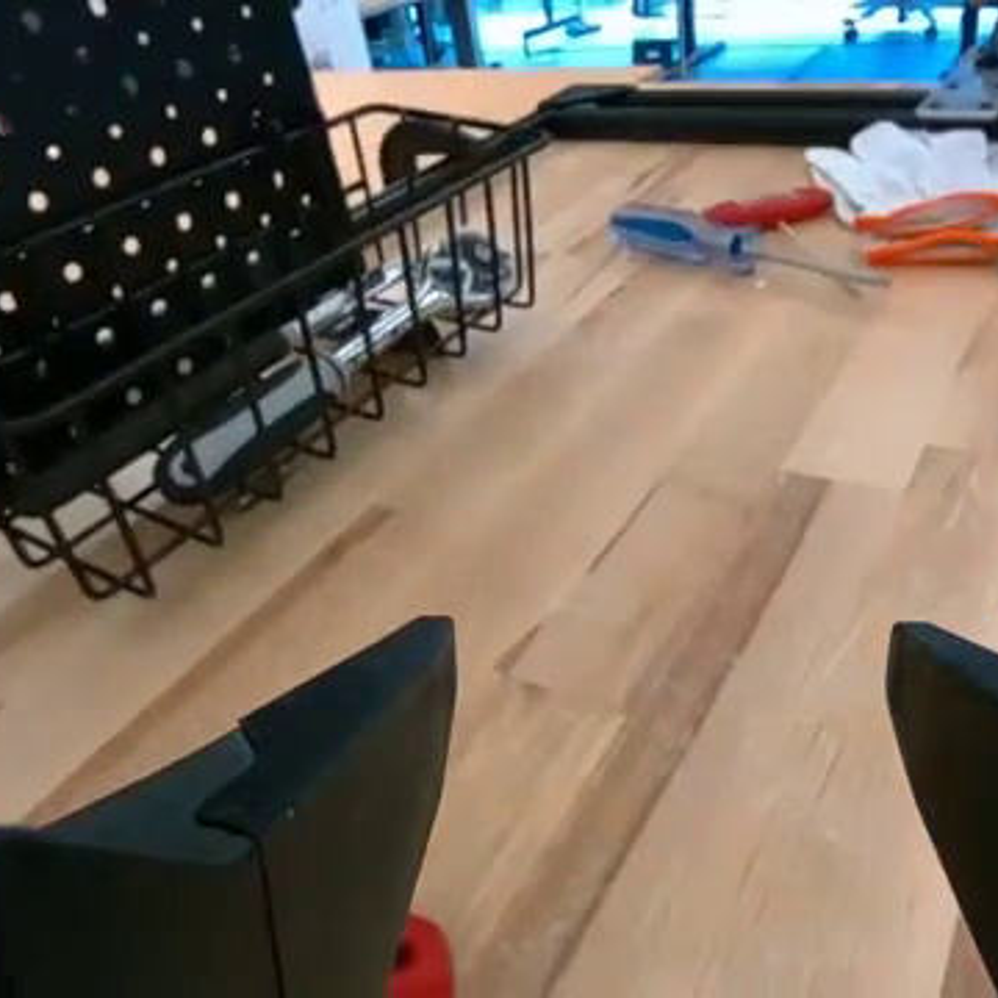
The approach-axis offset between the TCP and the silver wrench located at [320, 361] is 255 mm.
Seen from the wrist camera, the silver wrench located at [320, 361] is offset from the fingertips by 118 mm left.
